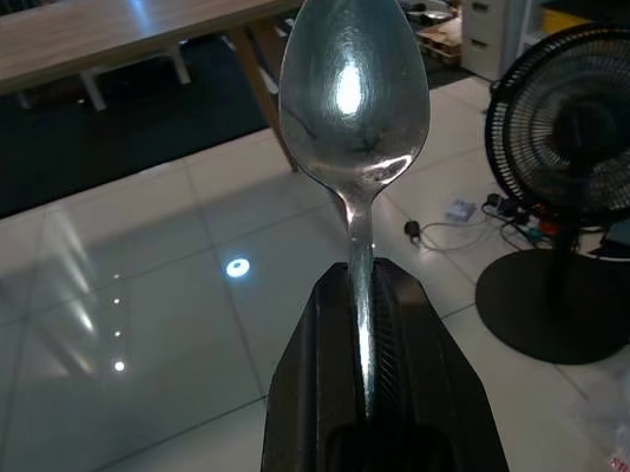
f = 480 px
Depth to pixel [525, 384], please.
90.7 centimetres.
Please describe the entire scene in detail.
A metal spoon is held upright by a black gripper above a glossy, light-coloured tiled floor. A black fan with a round base stands on the right, with cables and plugs lying on the floor near it. A wooden table and a dark floor area are visible in the background.
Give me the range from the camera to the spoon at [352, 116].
11.9 centimetres.
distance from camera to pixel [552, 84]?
74.1 centimetres.
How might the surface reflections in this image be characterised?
Bright highlights on glossy surfaces
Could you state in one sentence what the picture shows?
The picture shows a black gripper holding a metal spoon in an indoor space with a tiled floor, a table and a fan.
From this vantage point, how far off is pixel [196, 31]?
73.9 centimetres.
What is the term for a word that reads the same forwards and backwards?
A palindrome
